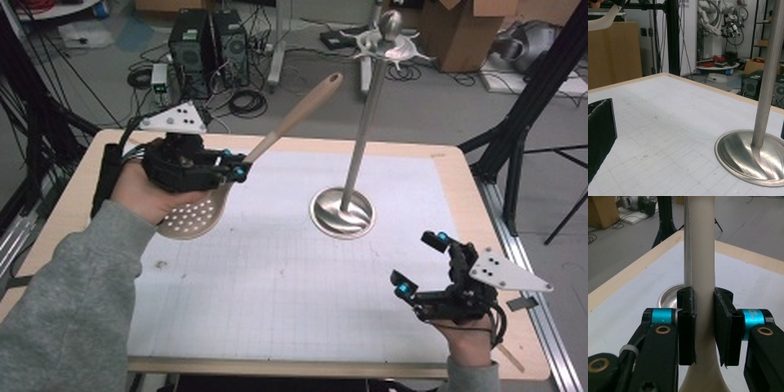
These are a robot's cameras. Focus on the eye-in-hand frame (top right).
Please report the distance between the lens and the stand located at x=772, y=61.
25.8 centimeters.
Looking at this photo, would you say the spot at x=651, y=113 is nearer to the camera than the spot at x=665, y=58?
Yes.
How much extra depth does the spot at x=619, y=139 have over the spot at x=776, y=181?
10.4 centimeters.
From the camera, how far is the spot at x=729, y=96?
57.8 centimeters.
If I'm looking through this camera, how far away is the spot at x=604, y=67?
208.2 centimeters.
